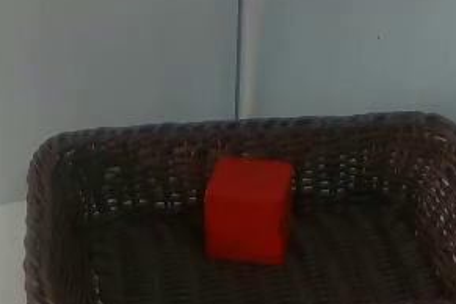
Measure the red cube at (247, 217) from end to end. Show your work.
Physical size ~ 6.4 cm
Opposite edges: (244, 261), (251, 161)
Apparent size = sqrt((251 - 244)**2 + (261 - 161)**2) = 100 px
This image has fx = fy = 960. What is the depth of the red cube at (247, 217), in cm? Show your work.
Distance = focal length * physical size / apparent size = 960 * 6.4 / 100 = 61.4 cm
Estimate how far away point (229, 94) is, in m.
0.692
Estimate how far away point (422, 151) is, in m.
0.651
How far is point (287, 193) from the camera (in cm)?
59.8
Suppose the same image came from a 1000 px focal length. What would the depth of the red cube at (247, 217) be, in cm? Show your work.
Distance = focal length * physical size / apparent size = 1000 * 6.4 / 100 = 64.0 cm
